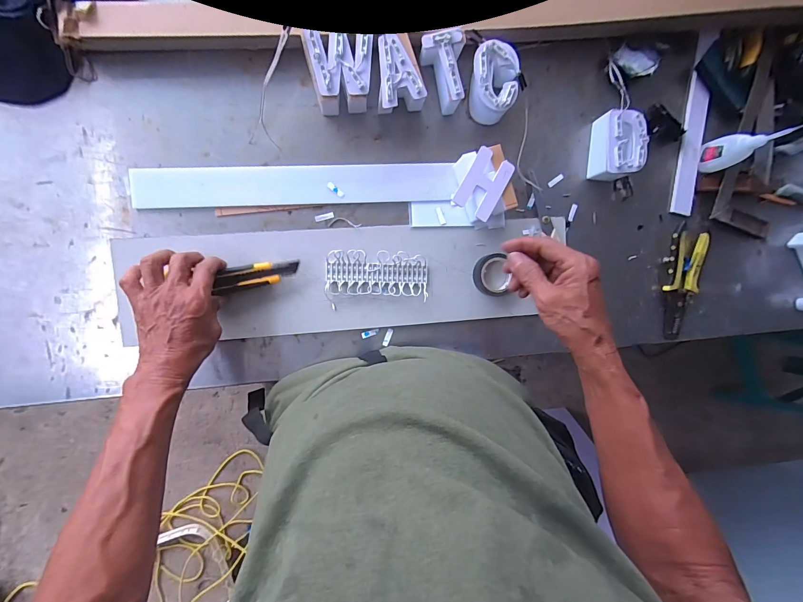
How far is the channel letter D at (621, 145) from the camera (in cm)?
50.4
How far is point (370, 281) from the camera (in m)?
0.48
